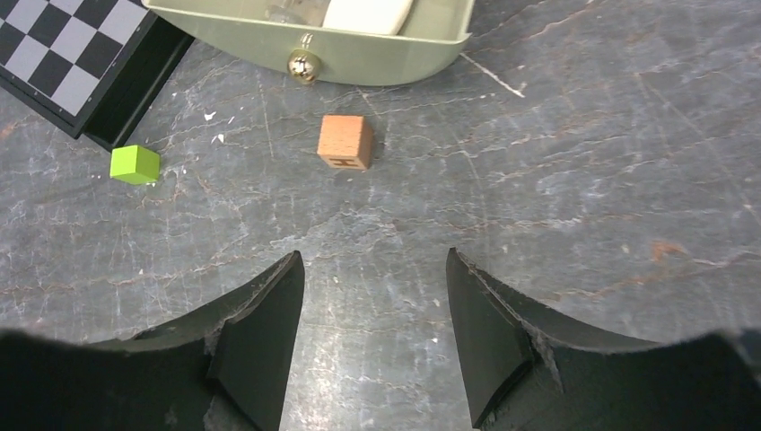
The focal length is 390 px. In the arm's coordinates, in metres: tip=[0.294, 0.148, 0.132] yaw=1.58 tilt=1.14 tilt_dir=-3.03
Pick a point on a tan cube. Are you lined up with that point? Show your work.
Tan cube: at (345, 148)
Going straight down, the gripper lands at: (416, 283)
Error right in the picture ≈ -0.042 m
Error up in the picture ≈ 0.089 m
Picture right, in the arm's axes = (cos(yaw), sin(yaw)) = (cos(1.58), sin(1.58)) = (-0.009, 1.000)
Picture up, in the arm's axes = (-sin(yaw), cos(yaw)) = (-1.000, -0.009)
Move = error right · picture right + error up · picture up = -0.042 · (-0.009, 1.000) + 0.089 · (-1.000, -0.009) = (-0.089, -0.043) m
Goal = tip + move = (0.294, 0.148) + (-0.089, -0.043) = (0.205, 0.105) m
Distance to move = √((-0.089)² + (-0.043)²) = 0.099 m
Lined up (within 0.02 m)? 0.099 ≥ 0.02, so no
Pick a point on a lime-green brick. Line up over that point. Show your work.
Lime-green brick: at (133, 159)
Going straight down, the gripper lands at: (416, 283)
Error right in the picture ≈ -0.223 m
Error up in the picture ≈ 0.101 m
Picture right, in the arm's axes = (cos(yaw), sin(yaw)) = (cos(1.58), sin(1.58)) = (-0.009, 1.000)
Picture up, in the arm's axes = (-sin(yaw), cos(yaw)) = (-1.000, -0.009)
Move = error right · picture right + error up · picture up = -0.223 · (-0.009, 1.000) + 0.101 · (-1.000, -0.009) = (-0.099, -0.224) m
Goal = tip + move = (0.294, 0.148) + (-0.099, -0.224) = (0.195, -0.076) m
Distance to move = √((-0.099)² + (-0.224)²) = 0.245 m
Lined up before moving (within 0.02 m)? 0.245 ≥ 0.02, so no
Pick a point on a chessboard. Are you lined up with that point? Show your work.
Chessboard: at (91, 51)
Going straight down, the gripper lands at: (416, 283)
Error right in the picture ≈ -0.266 m
Error up in the picture ≈ 0.196 m
Picture right, in the arm's axes = (cos(yaw), sin(yaw)) = (cos(1.58), sin(1.58)) = (-0.009, 1.000)
Picture up, in the arm's axes = (-sin(yaw), cos(yaw)) = (-1.000, -0.009)
Move = error right · picture right + error up · picture up = -0.266 · (-0.009, 1.000) + 0.196 · (-1.000, -0.009) = (-0.194, -0.268) m
Goal = tip + move = (0.294, 0.148) + (-0.194, -0.268) = (0.100, -0.120) m
Distance to move = √((-0.194)² + (-0.268)²) = 0.331 m
Lined up (within 0.02 m)? 0.331 ≥ 0.02, so no
